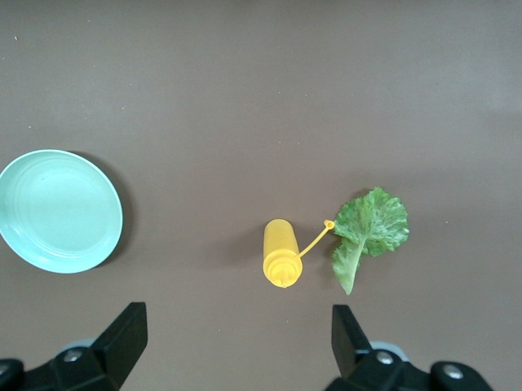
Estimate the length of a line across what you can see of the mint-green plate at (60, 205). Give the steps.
Physical size ≈ 19.7 cm
Edge pixels: (61, 151), (61, 272)
Size in pixels = 272 − 151 = 121 px
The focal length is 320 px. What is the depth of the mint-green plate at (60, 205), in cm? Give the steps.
Depth = focal length × physical size ÷ size in pixels = 320 × 19.7 ÷ 121 = 52.1 cm
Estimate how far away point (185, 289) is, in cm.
54.1
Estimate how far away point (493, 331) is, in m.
0.56
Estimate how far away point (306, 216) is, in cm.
51.4
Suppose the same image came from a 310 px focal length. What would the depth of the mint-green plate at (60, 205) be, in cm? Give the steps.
Depth = focal length × physical size ÷ size in pixels = 310 × 19.7 ÷ 121 = 50.5 cm
